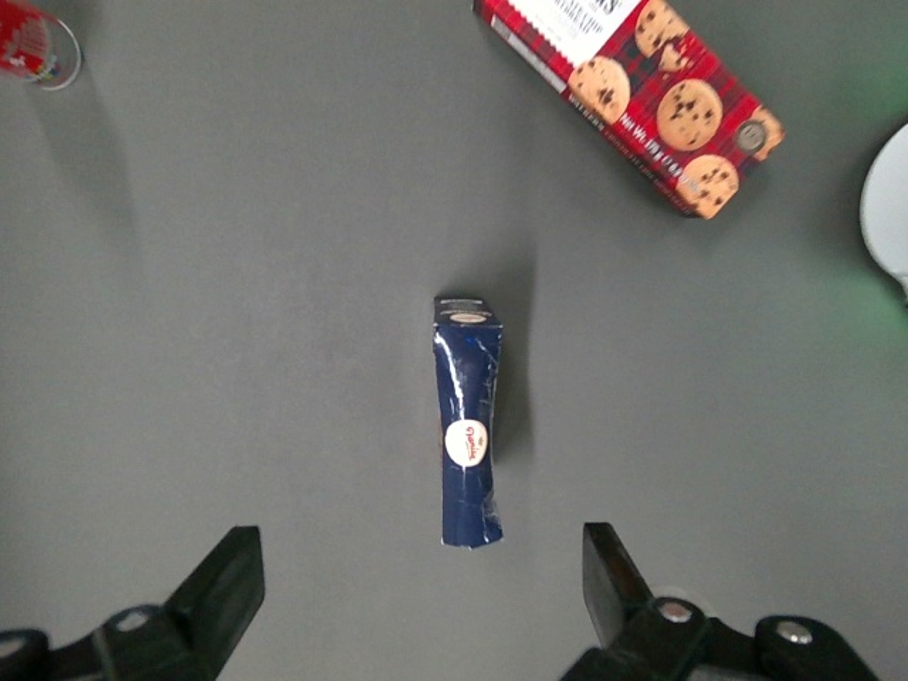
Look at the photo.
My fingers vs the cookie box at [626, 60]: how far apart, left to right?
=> The side-to-side move that centers the gripper on the cookie box at [626, 60] is 117 millimetres to the right.
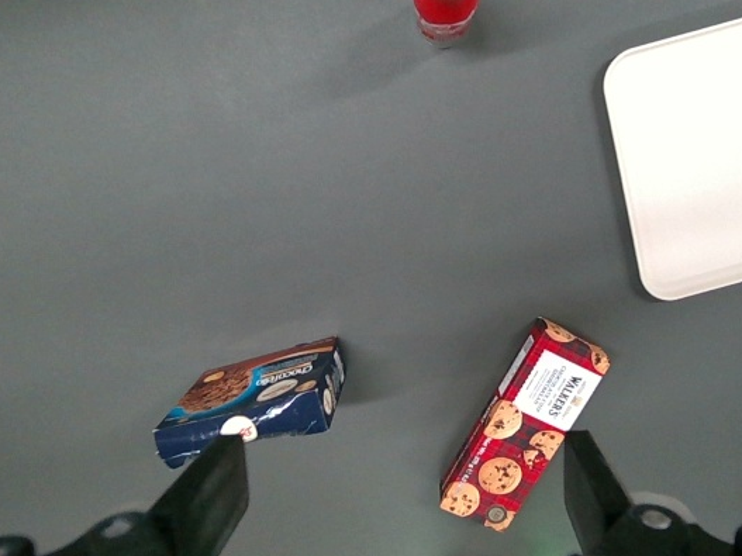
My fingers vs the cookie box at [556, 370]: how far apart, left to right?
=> The side-to-side move that centers the gripper on the cookie box at [556, 370] is 134 millimetres to the right.
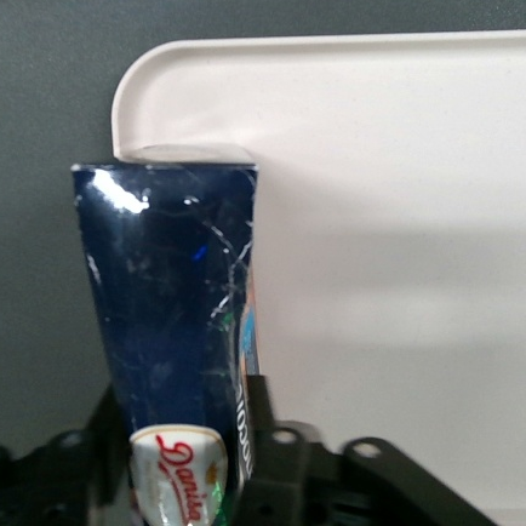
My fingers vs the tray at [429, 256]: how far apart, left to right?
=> The side-to-side move that centers the gripper on the tray at [429, 256] is 116 millimetres to the right.
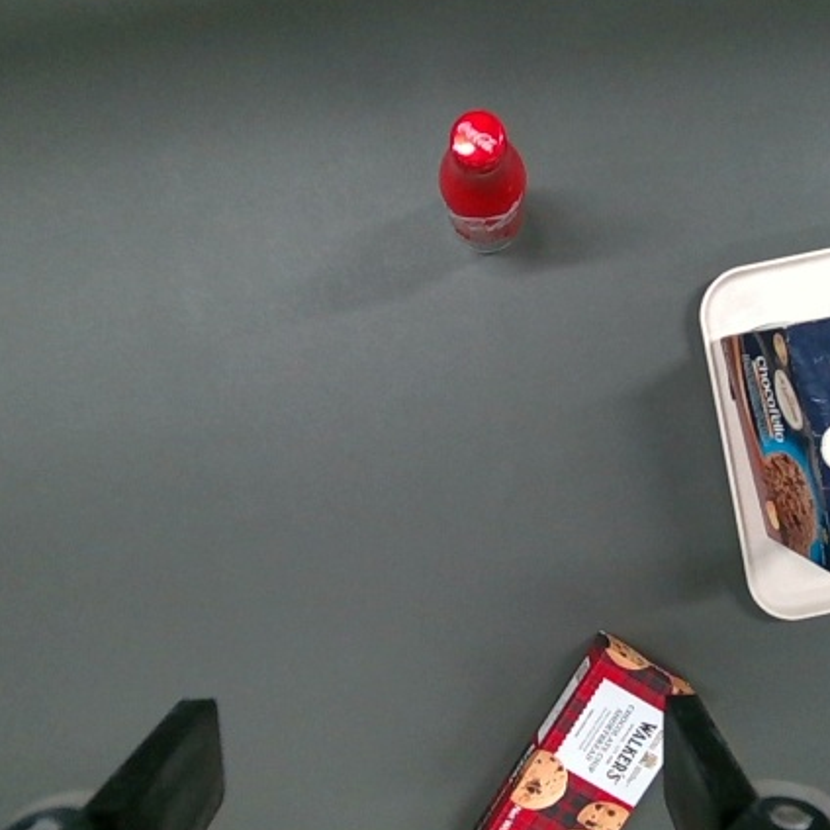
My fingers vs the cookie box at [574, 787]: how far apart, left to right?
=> The side-to-side move that centers the gripper on the cookie box at [574, 787] is 73 millimetres to the right.
